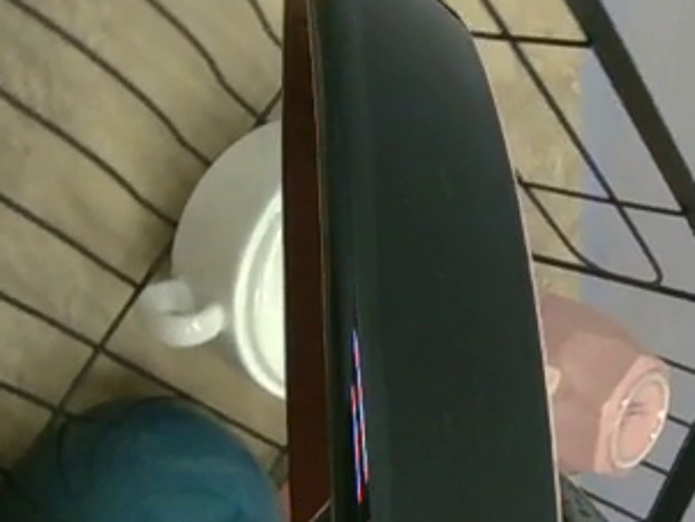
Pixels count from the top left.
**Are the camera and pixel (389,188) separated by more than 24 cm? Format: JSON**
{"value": false}

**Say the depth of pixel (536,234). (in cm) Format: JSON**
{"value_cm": 58.9}

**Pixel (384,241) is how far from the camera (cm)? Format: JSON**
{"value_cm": 9.9}

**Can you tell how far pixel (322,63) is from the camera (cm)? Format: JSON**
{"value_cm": 10.7}

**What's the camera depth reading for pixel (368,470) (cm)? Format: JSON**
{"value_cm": 9.1}

